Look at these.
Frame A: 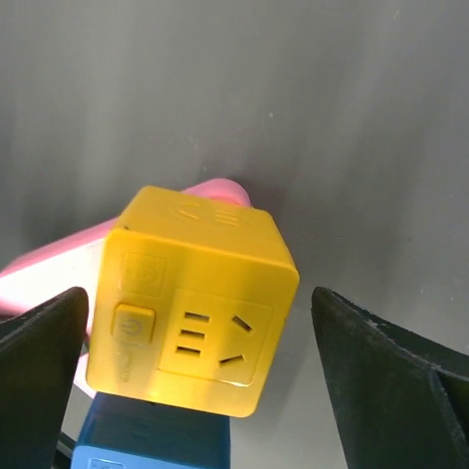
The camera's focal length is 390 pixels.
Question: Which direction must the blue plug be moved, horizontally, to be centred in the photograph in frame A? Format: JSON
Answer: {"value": "right"}

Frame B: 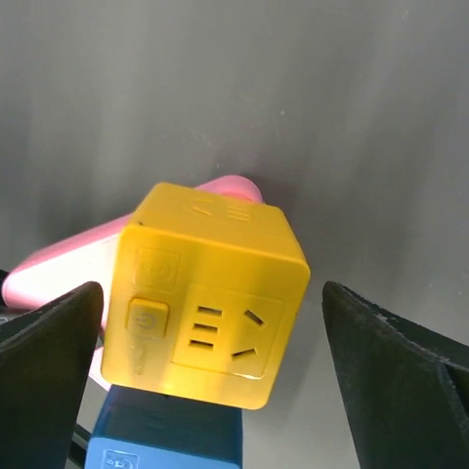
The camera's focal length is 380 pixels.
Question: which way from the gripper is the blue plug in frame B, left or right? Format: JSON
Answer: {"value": "left"}

